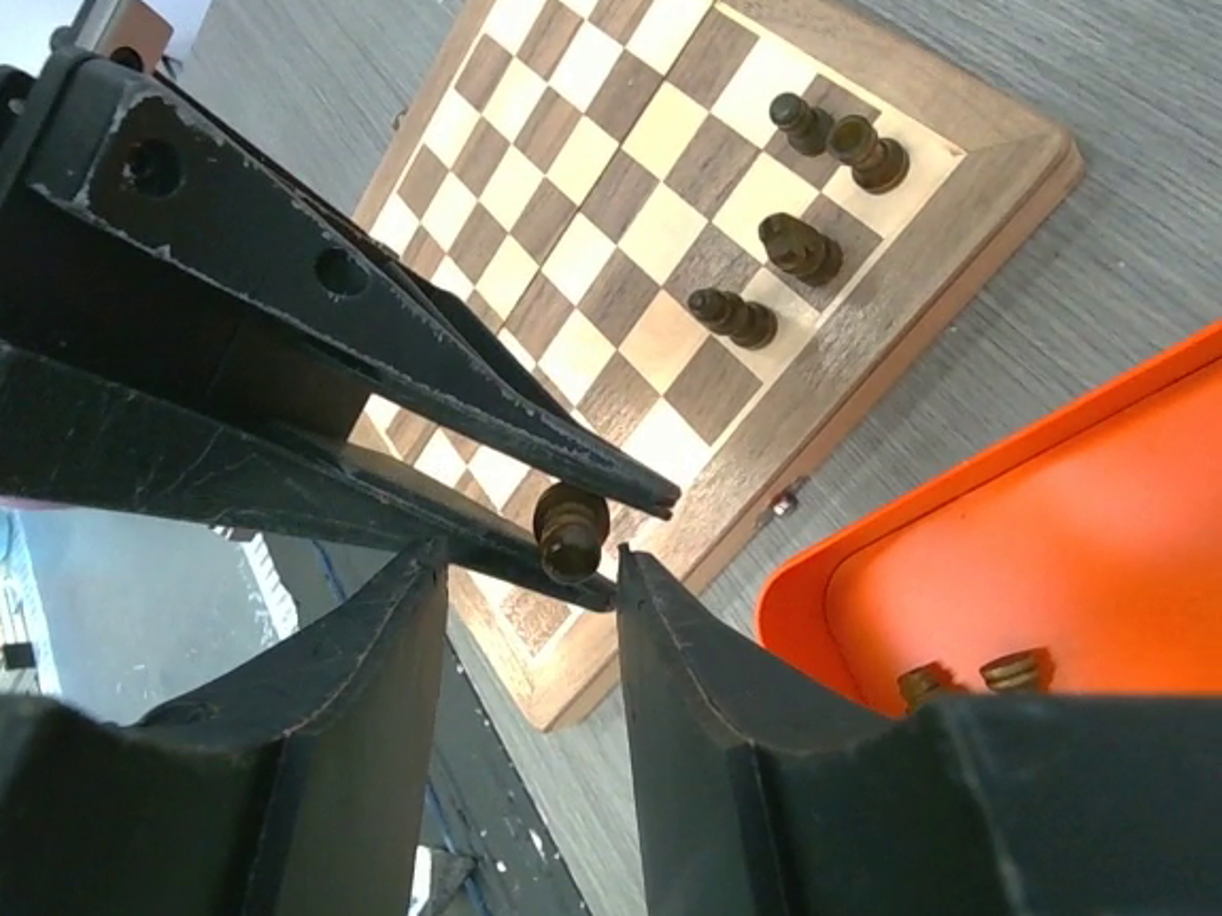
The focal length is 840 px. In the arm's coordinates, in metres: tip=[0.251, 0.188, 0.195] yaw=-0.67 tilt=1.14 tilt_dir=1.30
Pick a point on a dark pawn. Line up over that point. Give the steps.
Dark pawn: pixel (734, 317)
Spot straight below the gripper: (546, 561)
Gap right in the image ≈ -0.026 m (measured in the arm's xy plane; from this camera angle, the point appears right of the landing spot)
Gap up in the image ≈ 0.080 m
Image right, in the arm's axes = (cos(yaw), sin(yaw)) = (cos(-0.67), sin(-0.67)) = (0.784, -0.621)
Image up, in the arm's axes = (-sin(yaw), cos(yaw)) = (0.621, 0.784)
Move = gap right × image right + gap up × image up = -0.026 × (0.784, -0.621) + 0.080 × (0.621, 0.784) = (0.029, 0.079) m
New position = tip + move = (0.251, 0.188) + (0.029, 0.079) = (0.280, 0.267) m
Length of the move = √(0.029² + 0.079²) = 0.084 m
Lined up before the move (within 0.02 m)? 0.084 ≥ 0.02, so no
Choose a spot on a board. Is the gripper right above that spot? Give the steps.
Board: pixel (587, 164)
Spot straight below the gripper: (546, 561)
Gap right in the image ≈ -0.104 m (measured in the arm's xy plane; from this camera angle, the point appears right of the landing spot)
Gap up in the image ≈ 0.167 m
Image right, in the arm's axes = (cos(yaw), sin(yaw)) = (cos(-0.67), sin(-0.67)) = (0.784, -0.621)
Image up, in the arm's axes = (-sin(yaw), cos(yaw)) = (0.621, 0.784)
Move = gap right × image right + gap up × image up = -0.104 × (0.784, -0.621) + 0.167 × (0.621, 0.784) = (0.022, 0.196) m
New position = tip + move = (0.251, 0.188) + (0.022, 0.196) = (0.273, 0.384) m
Length of the move = √(0.022² + 0.196²) = 0.197 m
Lined up (within 0.02 m)? 0.197 ≥ 0.02, so no
